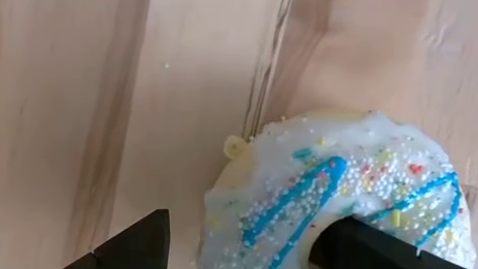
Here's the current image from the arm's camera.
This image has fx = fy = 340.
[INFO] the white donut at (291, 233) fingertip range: 1.0 inches
